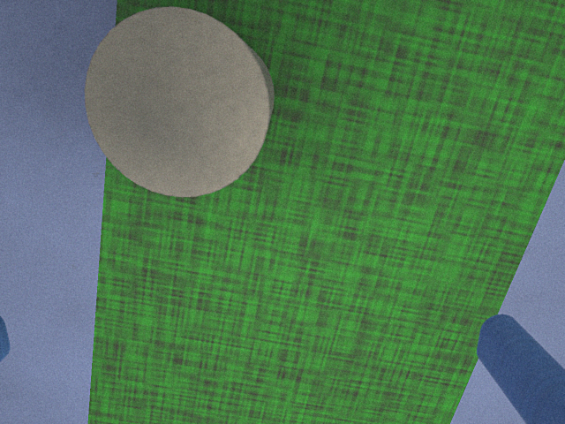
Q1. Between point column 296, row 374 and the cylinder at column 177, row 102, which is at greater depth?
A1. point column 296, row 374

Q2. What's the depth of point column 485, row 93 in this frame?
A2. 17.8 centimetres

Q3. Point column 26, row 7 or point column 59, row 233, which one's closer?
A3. point column 26, row 7

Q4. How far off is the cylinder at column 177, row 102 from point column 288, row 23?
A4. 8.7 centimetres

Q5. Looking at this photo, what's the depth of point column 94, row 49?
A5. 17.2 centimetres

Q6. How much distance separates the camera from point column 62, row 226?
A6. 19.8 centimetres

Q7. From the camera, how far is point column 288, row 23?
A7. 16.9 centimetres

